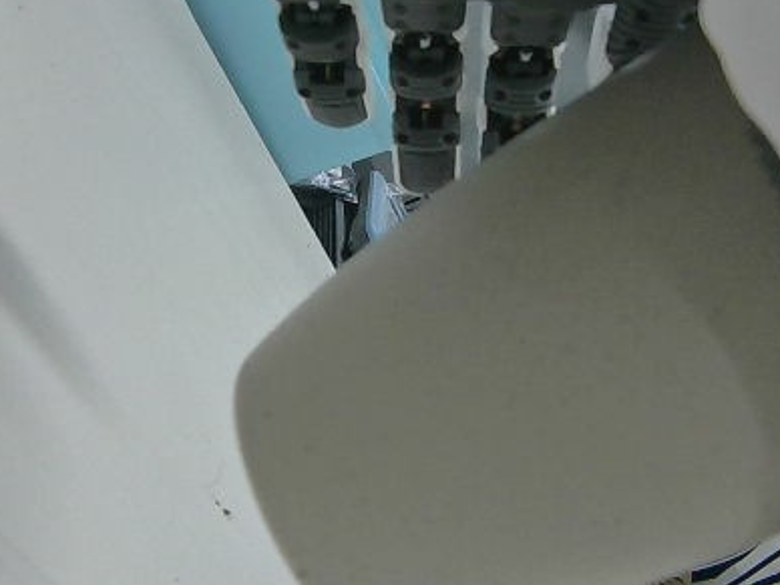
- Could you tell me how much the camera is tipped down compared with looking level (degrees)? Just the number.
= 11
